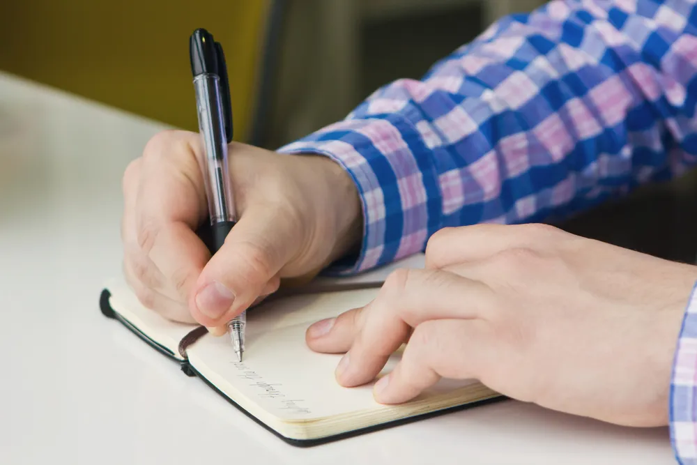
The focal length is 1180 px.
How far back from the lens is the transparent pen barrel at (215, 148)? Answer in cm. Its depth is about 49.3 centimeters.
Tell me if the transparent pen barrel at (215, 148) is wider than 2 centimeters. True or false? False.
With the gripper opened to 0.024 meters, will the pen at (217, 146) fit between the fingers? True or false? True.
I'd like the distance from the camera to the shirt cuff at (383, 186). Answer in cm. Estimated at 54.9 centimeters.
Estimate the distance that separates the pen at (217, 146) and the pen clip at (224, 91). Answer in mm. Roughly 26 millimeters in a straight line.
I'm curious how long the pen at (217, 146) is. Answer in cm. It measures roughly 14.1 centimeters.
